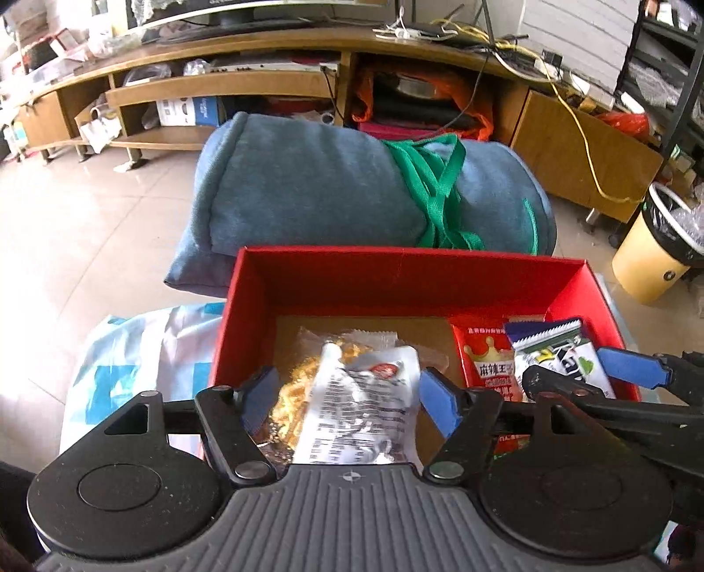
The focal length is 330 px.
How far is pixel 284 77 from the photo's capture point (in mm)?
558

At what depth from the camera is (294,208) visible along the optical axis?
0.23 meters

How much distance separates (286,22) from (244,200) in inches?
30.65

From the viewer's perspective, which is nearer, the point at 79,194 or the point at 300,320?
the point at 300,320

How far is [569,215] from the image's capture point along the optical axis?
83.5 centimetres

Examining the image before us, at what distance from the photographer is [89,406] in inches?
7.75

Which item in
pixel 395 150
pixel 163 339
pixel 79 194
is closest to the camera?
pixel 163 339

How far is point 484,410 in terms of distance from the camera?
85mm

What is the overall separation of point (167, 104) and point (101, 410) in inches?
35.01

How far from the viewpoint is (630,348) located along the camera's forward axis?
0.25 metres

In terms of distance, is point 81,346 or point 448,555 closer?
point 448,555

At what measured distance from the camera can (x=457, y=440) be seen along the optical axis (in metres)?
0.07

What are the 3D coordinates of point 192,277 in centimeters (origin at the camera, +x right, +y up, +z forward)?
(-12.1, 1.5, 22.9)

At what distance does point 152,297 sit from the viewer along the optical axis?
573mm

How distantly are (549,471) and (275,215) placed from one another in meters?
0.21

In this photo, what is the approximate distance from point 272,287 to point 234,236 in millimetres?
48

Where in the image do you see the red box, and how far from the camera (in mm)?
[409, 282], 237 mm

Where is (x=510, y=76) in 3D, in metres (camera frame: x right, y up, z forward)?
(0.332, 0.462, 0.515)

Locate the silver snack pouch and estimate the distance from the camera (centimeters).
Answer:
(357, 414), 15.3 centimeters
